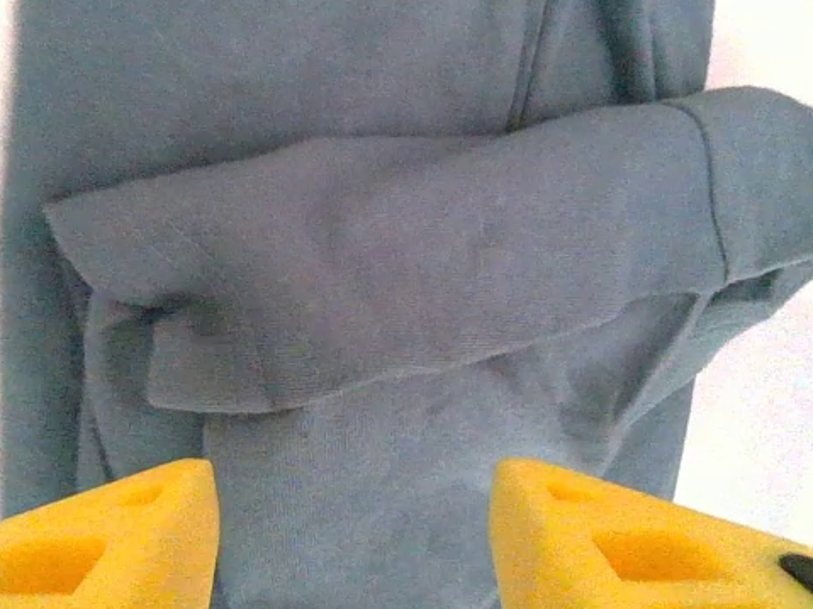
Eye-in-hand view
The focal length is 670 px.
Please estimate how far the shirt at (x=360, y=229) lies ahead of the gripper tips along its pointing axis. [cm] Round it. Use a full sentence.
Depth-wise, along the approach, the shirt at (x=360, y=229) lies in front of the fingers by 6 cm.
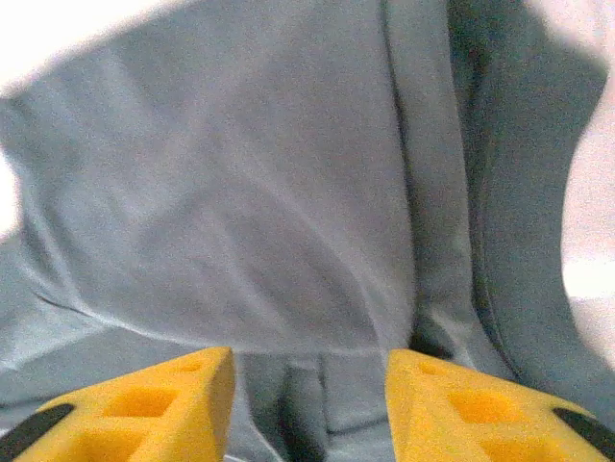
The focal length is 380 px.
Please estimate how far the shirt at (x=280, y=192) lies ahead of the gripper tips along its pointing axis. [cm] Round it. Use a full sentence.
Depth-wise, along the approach, the shirt at (x=280, y=192) lies in front of the fingers by 8 cm.
